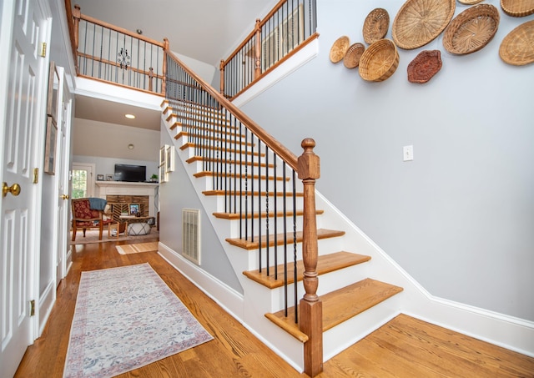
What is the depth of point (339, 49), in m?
2.369
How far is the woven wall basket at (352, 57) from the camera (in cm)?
220.1
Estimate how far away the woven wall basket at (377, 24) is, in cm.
203.3
